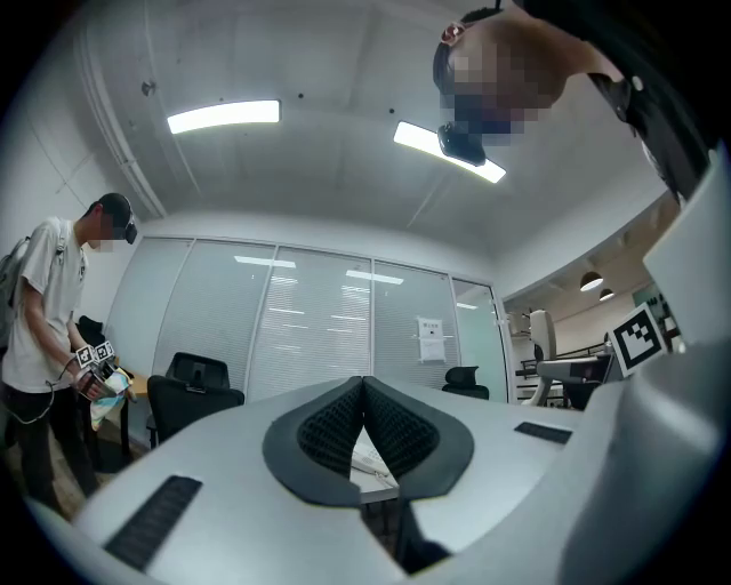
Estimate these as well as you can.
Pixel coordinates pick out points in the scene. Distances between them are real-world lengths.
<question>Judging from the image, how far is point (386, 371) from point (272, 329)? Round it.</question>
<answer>1.1 meters</answer>
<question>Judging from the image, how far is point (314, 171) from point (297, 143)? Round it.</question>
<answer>0.5 meters</answer>
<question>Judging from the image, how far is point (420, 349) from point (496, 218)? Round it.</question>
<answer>2.7 meters</answer>
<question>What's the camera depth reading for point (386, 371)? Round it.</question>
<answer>1.5 meters</answer>
